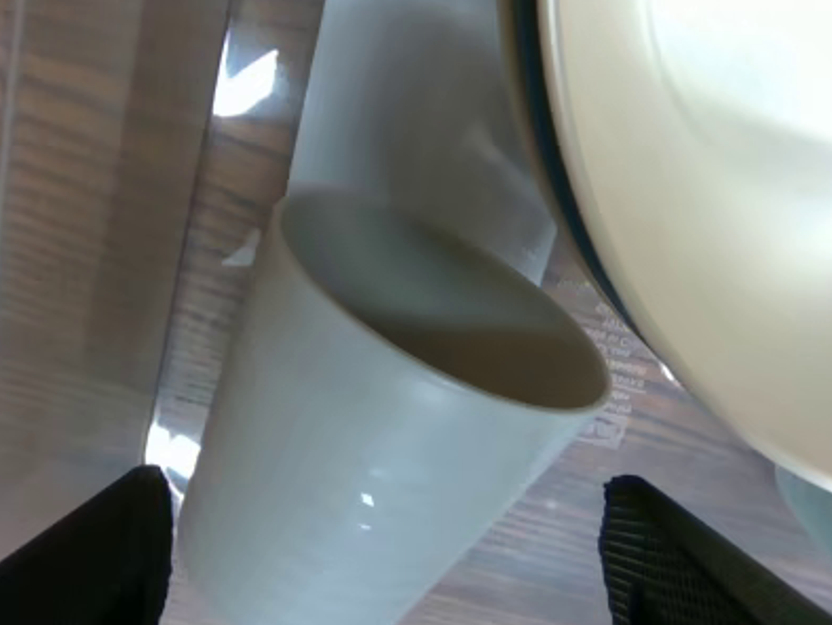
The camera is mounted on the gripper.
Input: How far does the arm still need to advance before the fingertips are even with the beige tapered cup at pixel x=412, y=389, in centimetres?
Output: Depth-wise, along the approach, the beige tapered cup at pixel x=412, y=389 lies in front of the fingers by 2.2 cm.
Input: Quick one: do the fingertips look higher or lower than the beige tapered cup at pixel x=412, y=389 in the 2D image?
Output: In the 2D image, the fingertips appear lower than the beige tapered cup at pixel x=412, y=389.
